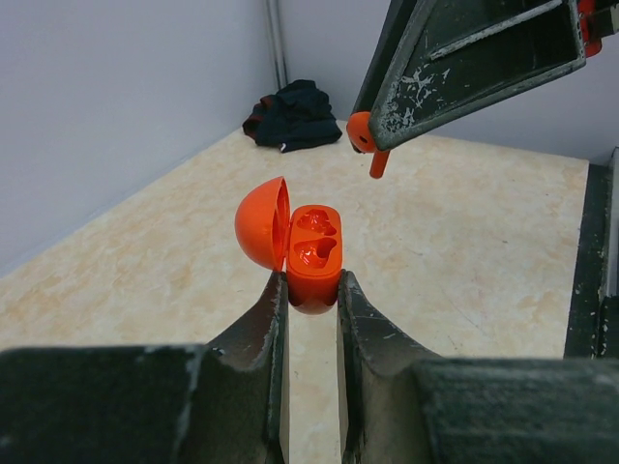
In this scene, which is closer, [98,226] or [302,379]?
[302,379]

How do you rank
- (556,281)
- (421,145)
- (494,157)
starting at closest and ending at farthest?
(556,281) < (494,157) < (421,145)

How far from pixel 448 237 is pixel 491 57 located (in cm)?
42.0

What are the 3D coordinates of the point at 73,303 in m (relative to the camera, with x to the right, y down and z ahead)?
(-0.321, 0.093, 0.497)

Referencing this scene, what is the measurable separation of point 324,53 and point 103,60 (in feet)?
1.521

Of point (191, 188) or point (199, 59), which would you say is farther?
point (199, 59)

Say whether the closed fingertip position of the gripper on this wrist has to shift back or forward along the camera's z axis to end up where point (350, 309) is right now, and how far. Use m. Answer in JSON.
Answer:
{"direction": "back", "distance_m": 0.040}

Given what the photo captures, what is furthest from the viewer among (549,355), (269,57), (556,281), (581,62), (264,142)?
(269,57)

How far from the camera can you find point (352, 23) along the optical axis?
2.574ft

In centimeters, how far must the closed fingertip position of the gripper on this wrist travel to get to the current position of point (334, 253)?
2.0

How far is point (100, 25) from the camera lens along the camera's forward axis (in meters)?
0.581

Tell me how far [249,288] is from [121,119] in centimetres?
40.4

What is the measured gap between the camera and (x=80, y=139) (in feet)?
1.993

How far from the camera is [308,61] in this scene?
89.4 centimetres

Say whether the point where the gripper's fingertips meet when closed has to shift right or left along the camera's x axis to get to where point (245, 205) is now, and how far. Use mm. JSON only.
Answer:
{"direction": "left", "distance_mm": 26}

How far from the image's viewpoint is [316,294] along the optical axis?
12.8 centimetres

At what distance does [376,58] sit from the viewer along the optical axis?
0.149 m

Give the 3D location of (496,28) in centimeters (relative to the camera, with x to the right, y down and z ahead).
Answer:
(6.3, -7.1, 13.0)

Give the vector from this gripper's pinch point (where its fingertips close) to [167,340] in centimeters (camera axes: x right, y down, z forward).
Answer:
(-17.1, 10.6, 28.8)

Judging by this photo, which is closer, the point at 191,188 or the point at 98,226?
the point at 98,226

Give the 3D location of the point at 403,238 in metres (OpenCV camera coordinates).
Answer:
(0.127, 0.008, 0.540)

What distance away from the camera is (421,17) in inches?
5.02

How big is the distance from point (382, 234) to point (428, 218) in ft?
0.261

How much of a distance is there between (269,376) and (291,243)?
5.6 centimetres

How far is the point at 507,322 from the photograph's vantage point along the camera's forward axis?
0.416m

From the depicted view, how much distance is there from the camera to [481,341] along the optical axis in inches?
15.77

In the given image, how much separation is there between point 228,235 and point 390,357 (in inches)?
20.70
